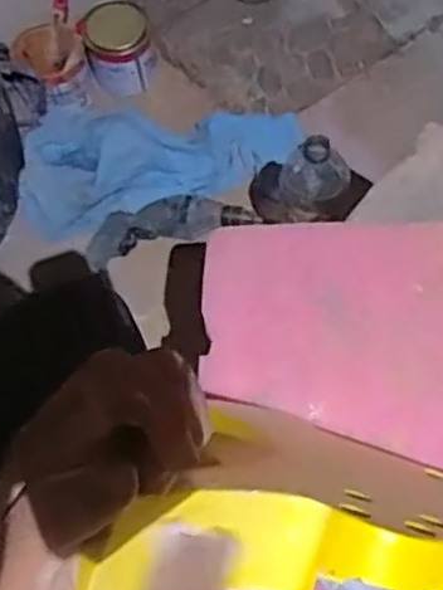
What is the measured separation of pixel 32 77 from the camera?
1190 mm

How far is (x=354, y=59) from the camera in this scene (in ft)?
4.273

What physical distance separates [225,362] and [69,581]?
1.312ft

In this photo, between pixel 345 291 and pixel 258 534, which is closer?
pixel 258 534

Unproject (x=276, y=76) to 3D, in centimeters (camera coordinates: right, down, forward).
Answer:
(9.3, -37.0, 130.6)

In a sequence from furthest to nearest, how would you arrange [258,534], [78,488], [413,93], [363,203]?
[413,93], [363,203], [258,534], [78,488]

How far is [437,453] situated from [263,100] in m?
0.797

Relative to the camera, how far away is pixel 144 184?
1.162 m

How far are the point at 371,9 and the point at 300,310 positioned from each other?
84.2cm

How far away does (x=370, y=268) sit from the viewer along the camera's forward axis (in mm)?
683

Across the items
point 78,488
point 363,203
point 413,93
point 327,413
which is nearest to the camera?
point 78,488

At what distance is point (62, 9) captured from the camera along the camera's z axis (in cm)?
120.6

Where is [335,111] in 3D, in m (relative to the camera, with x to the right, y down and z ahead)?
(0.189, -0.306, 1.276)

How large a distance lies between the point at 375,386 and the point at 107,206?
620mm

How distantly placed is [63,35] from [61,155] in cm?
21.6

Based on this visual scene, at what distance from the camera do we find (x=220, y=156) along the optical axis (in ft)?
3.879

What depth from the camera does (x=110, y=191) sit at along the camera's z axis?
45.45 inches

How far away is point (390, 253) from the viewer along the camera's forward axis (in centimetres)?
68.7

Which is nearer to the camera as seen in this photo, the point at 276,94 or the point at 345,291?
the point at 345,291

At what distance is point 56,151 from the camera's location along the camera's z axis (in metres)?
1.146

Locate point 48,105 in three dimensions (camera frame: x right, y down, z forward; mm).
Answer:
(-264, -295, 1239)

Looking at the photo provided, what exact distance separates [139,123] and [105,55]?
139mm
